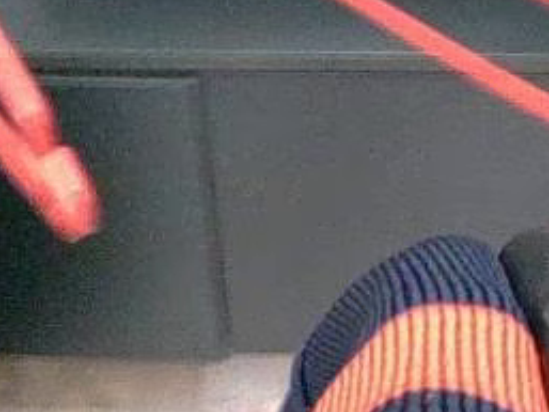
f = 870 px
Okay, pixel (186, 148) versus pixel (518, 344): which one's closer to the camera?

Pixel (518, 344)

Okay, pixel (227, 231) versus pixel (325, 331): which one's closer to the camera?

Pixel (325, 331)

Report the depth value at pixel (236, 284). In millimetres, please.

About 840 mm

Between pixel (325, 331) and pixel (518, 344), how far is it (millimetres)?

About 20 mm

